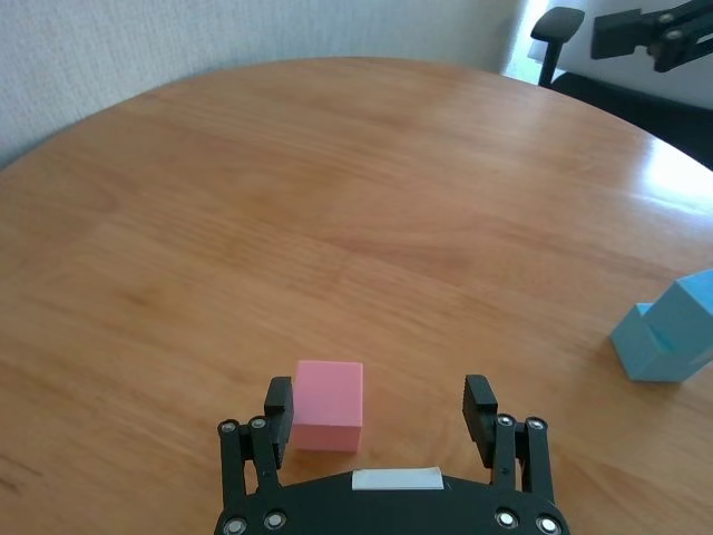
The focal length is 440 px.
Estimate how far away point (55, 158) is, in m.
0.343
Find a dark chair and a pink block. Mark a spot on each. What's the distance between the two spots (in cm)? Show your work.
Dark chair: pixel (553, 23), depth ≈ 101.6 cm
Pink block: pixel (326, 405), depth ≈ 18.5 cm
Gap across the image ≈ 80.2 cm
Depth gap = 101.6 - 18.5 = 83.1 cm
Straight-line distance = √(gap across the image² + depth gap²) = √(80.2² + 83.1²) = 115.5 cm
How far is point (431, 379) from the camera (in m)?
0.229
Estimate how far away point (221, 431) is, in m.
0.144
